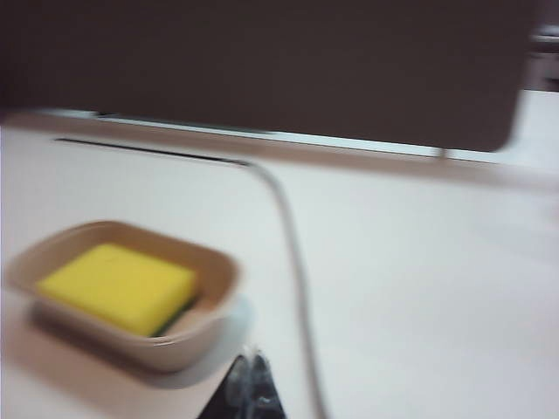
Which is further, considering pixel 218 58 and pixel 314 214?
pixel 218 58

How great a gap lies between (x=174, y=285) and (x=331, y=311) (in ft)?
0.450

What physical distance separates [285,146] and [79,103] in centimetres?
46.9

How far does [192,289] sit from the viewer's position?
34.9 centimetres

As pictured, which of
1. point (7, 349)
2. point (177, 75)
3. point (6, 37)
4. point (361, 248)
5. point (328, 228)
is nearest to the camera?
point (7, 349)

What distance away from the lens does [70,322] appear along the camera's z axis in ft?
0.996

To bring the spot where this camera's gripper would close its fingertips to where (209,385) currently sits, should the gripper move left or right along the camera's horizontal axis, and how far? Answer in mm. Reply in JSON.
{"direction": "left", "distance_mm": 45}

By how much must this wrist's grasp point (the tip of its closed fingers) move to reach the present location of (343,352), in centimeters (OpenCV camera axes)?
(5.5, 6.7, 20.1)

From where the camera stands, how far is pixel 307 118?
723mm

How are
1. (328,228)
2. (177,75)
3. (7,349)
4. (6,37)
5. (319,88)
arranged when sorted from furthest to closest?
(6,37)
(177,75)
(319,88)
(328,228)
(7,349)

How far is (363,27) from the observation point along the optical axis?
0.615m

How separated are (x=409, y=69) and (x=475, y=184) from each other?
0.207 m

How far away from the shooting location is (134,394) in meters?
0.276

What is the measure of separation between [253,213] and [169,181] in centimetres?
16.4

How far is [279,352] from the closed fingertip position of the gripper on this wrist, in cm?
21.1

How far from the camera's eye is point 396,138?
69.6 cm

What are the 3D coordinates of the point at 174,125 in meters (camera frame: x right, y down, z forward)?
(-0.231, -0.175, 0.830)

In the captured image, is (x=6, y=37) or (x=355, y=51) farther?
(x=6, y=37)

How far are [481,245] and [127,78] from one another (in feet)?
2.280

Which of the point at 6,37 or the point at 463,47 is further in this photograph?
the point at 6,37

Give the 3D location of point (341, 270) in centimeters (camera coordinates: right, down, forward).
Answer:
(5.8, 6.2, 40.4)

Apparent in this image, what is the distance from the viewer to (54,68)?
82.1 cm

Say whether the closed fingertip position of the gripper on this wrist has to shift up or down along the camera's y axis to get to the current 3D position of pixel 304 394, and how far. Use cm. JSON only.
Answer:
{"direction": "down", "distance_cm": 8.5}

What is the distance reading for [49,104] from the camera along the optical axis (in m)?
0.879

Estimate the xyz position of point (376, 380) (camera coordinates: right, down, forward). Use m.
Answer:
(0.066, 0.124, 0.290)

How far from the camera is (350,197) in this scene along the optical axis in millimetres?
552

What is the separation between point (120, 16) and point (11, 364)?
63.1cm
